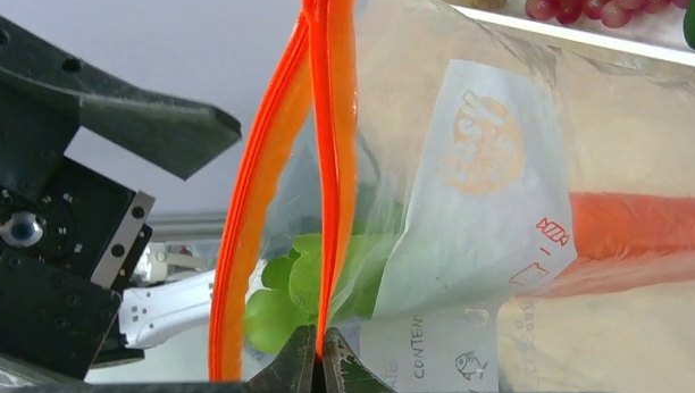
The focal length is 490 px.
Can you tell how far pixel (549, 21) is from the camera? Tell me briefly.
Along the camera's viewing axis, pixel (549, 21) is 0.352 m out.

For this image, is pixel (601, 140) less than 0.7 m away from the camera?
Yes.

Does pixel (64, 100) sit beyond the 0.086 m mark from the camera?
Yes.

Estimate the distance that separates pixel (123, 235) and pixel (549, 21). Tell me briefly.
The estimated distance from pixel (549, 21) to pixel (123, 235) is 0.310 m.

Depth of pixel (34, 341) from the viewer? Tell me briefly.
From the viewpoint of this photo, pixel (34, 341) is 0.163 m away.

